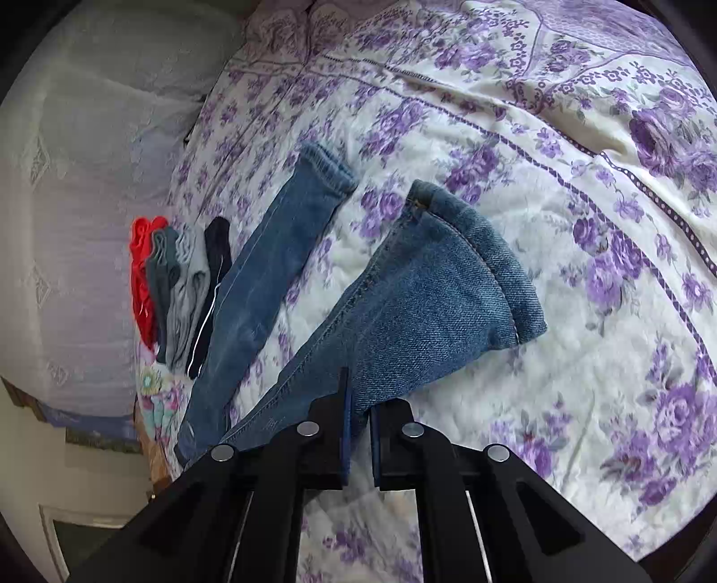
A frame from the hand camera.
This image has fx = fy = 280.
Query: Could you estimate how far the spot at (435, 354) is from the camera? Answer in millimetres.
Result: 105 mm
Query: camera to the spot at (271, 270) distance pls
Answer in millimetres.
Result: 276 mm
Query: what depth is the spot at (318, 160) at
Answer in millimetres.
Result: 235 mm
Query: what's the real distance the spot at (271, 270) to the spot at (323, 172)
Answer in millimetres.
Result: 113 mm
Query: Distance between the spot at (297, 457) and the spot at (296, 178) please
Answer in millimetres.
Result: 268 mm
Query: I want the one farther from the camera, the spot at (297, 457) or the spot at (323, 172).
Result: the spot at (323, 172)
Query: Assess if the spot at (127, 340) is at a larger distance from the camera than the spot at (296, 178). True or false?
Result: true
